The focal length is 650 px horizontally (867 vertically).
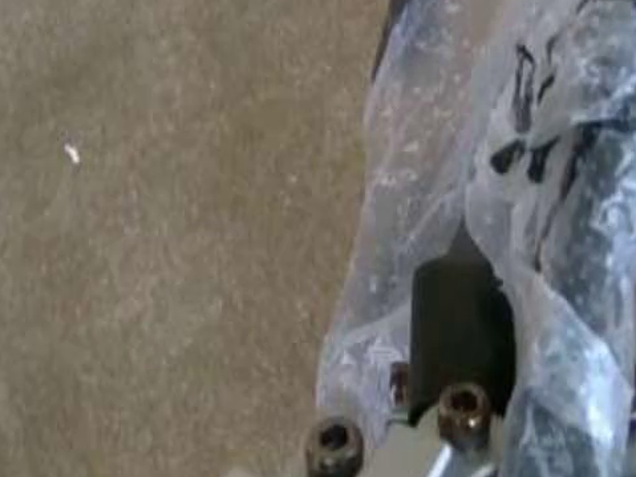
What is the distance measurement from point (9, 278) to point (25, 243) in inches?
0.77

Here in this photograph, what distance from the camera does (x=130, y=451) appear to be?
16.31 inches

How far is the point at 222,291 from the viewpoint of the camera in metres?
0.43

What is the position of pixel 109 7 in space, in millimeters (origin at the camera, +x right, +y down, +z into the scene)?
(-152, -129, 519)

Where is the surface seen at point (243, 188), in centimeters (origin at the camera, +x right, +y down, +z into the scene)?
(-4.8, -2.5, 45.1)

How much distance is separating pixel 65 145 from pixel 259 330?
0.18 m

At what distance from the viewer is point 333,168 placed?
1.453 ft

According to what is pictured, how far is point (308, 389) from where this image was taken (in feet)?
1.32

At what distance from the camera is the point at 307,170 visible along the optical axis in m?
0.45

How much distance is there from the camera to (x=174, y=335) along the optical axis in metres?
0.43

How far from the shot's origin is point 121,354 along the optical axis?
0.43 m

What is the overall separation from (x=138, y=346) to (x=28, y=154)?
0.471 ft

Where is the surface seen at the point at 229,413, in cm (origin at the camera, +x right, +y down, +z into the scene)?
(-5.2, 8.0, 40.8)

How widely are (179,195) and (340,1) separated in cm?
15.4

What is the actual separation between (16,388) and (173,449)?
11.0cm

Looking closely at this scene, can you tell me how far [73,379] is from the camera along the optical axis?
437mm

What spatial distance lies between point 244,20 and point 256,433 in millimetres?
226

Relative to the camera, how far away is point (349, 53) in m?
0.47
